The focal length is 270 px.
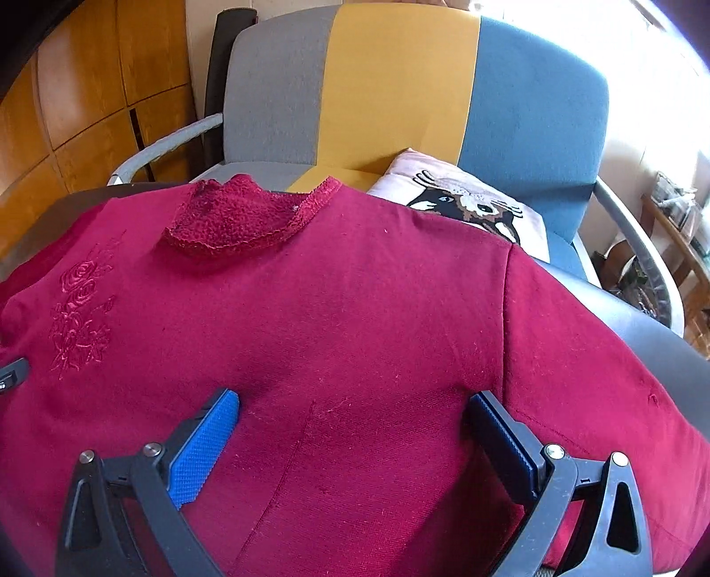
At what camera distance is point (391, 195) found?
47.7cm

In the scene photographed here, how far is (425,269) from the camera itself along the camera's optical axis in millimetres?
145

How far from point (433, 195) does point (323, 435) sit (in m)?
0.51

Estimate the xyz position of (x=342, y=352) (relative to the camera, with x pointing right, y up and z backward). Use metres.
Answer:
(-0.005, -0.018, -0.116)

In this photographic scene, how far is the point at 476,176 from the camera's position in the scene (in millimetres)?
560

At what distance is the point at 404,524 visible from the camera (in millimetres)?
73

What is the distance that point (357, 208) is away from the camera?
0.18 m

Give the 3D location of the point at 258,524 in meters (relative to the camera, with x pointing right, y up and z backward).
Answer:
(-0.034, -0.075, -0.070)

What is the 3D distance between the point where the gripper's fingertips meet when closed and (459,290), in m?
0.07

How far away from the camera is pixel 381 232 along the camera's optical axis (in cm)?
16.2

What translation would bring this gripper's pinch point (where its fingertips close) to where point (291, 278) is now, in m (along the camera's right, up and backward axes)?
(-0.033, 0.053, -0.009)

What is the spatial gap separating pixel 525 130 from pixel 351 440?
0.70m

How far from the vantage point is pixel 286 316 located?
0.12 meters

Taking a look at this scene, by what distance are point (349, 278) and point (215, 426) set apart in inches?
3.65

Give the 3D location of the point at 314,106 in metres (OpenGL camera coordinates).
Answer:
(-0.105, 0.547, -0.576)

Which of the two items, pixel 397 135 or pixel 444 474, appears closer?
pixel 444 474

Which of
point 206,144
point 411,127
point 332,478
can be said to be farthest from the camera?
point 206,144

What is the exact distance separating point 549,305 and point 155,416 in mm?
219

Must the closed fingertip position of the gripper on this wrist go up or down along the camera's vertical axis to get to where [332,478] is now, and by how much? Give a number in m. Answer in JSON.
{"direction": "down", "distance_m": 0.023}

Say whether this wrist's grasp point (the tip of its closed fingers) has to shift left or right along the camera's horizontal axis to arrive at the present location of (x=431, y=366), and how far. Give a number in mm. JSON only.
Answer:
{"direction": "right", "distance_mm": 33}

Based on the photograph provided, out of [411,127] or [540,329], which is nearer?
[540,329]

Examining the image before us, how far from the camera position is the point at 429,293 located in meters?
0.14

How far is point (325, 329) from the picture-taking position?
122 millimetres

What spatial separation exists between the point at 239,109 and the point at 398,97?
19.81 inches

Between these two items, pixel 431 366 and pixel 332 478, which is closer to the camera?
pixel 332 478

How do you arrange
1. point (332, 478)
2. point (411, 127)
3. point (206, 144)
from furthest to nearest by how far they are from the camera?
point (206, 144) > point (411, 127) > point (332, 478)

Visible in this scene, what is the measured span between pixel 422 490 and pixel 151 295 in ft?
0.56
